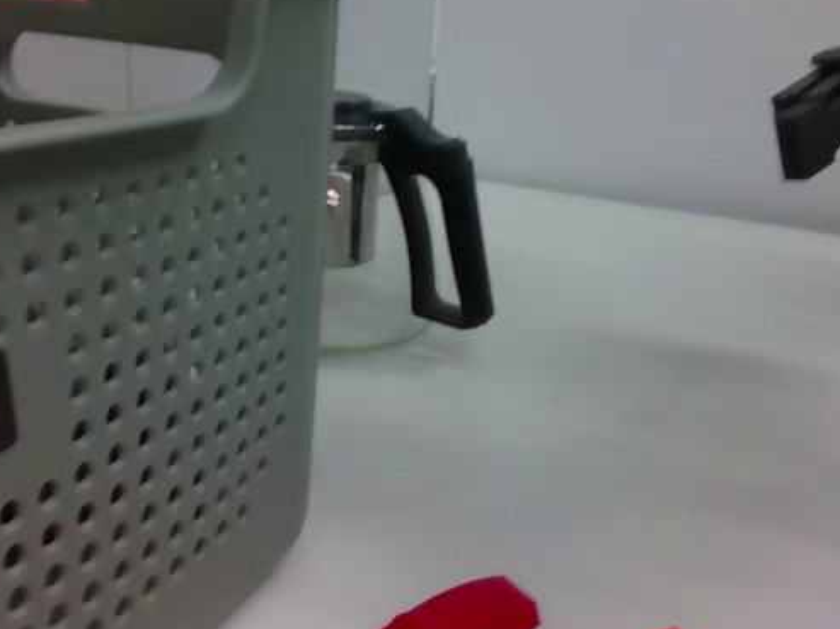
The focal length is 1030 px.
[INFO] the grey storage bin camera distance: 22 cm
[INFO] the black handle at [413, 149] len: 11 cm
[INFO] which farther the black handle at [413, 149] or the dark red block at [477, 611]: The black handle
